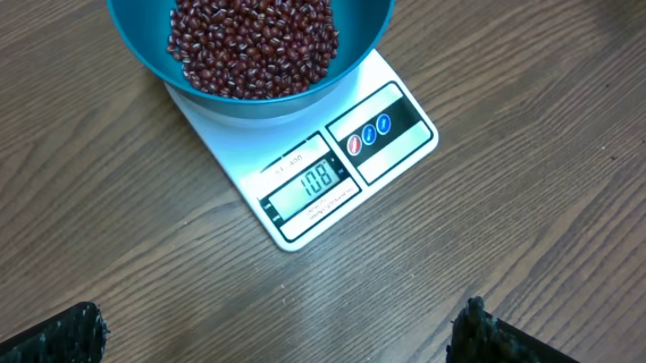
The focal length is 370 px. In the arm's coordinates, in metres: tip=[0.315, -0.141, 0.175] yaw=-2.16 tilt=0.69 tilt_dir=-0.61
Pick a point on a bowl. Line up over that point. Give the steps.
Bowl: pixel (136, 45)
Where the gripper would land: (278, 297)
Error right in the picture ≈ -0.083 m
Error up in the picture ≈ 0.138 m
Picture right, in the arm's axes = (cos(yaw), sin(yaw)) = (cos(-2.16), sin(-2.16)) = (-0.556, -0.831)
Picture up, in the arm's axes = (-sin(yaw), cos(yaw)) = (0.831, -0.556)
Move = error right × picture right + error up × picture up = -0.083 × (-0.556, -0.831) + 0.138 × (0.831, -0.556) = (0.161, -0.008) m
New position = tip + move = (0.315, -0.141) + (0.161, -0.008) = (0.476, -0.149) m
Distance to move = √(0.161² + (-0.008)²) = 0.161 m
Lined up before the move (within 0.02 m)? 0.161 ≥ 0.02, so no
